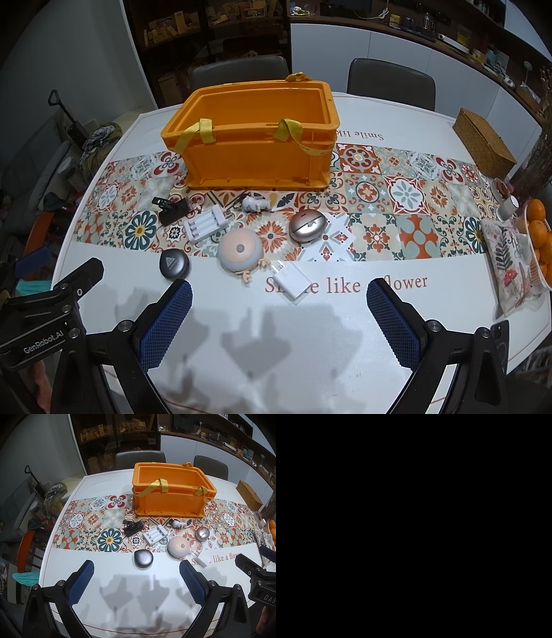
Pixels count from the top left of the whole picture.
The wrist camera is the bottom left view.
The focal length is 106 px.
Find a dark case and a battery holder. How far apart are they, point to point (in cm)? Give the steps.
Dark case: at (143, 557), depth ≈ 29.3 cm
Battery holder: at (155, 535), depth ≈ 35.4 cm
Offset in the image plane ≈ 7.6 cm
Depth offset = 35.4 − 29.3 = 6.1 cm
Distance = √(offset in the image plane² + depth offset²) = √(7.6² + 6.1²) = 9.7 cm
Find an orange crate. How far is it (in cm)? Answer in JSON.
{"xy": [169, 501], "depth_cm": 34.0}
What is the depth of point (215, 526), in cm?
35.9
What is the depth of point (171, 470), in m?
0.39
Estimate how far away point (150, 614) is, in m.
0.23
